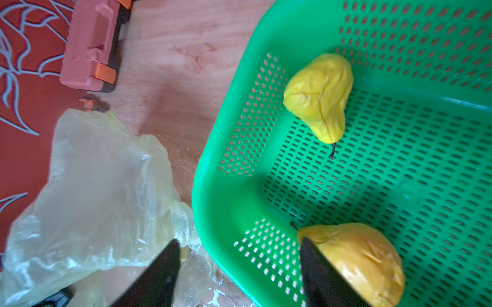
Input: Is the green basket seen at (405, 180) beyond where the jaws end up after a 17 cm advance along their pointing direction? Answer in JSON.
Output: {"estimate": false}
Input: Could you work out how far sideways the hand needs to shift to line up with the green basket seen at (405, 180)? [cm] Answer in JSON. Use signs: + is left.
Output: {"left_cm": -17.3}
